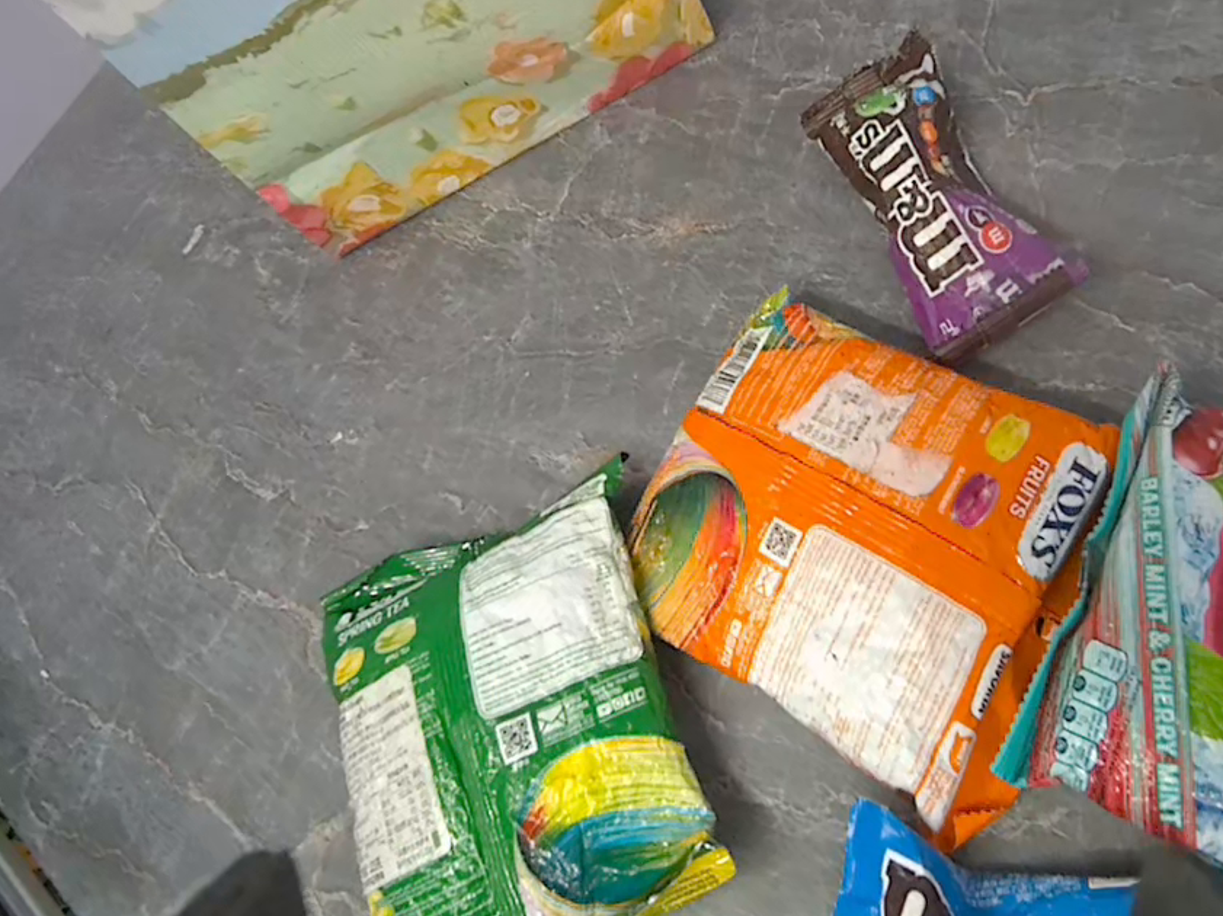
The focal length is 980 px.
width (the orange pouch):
13.9 centimetres
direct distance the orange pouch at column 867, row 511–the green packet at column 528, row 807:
13.8 centimetres
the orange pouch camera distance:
31.1 centimetres
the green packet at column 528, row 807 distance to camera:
30.7 centimetres
